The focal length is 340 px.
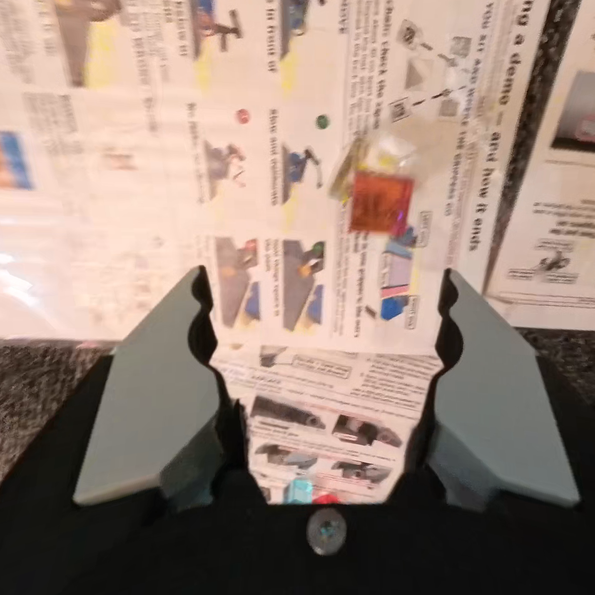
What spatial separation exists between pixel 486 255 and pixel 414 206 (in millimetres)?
72

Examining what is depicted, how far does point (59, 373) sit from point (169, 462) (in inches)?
12.86

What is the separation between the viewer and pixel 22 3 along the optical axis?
0.688 ft

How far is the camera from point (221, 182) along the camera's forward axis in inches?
9.69

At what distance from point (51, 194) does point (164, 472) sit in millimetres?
264

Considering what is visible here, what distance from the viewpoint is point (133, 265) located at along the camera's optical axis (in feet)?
0.913

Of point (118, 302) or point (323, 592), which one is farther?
point (118, 302)

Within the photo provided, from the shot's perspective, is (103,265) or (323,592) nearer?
(323,592)

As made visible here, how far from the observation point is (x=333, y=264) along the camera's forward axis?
0.268m

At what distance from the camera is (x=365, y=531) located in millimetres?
49

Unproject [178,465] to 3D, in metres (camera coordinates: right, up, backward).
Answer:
(-0.021, -0.031, -0.065)

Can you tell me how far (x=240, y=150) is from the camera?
0.773ft

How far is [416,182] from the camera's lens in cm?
23.6

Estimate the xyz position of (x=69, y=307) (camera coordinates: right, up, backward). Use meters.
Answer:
(-0.184, -0.009, -0.297)

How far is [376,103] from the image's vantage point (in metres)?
0.217

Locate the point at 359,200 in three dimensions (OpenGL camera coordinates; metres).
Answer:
(0.030, 0.046, -0.156)

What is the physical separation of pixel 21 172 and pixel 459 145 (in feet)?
0.986

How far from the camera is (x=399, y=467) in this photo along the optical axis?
0.367m

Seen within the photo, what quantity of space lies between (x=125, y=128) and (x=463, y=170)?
0.760 feet

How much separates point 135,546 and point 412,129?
0.249 metres
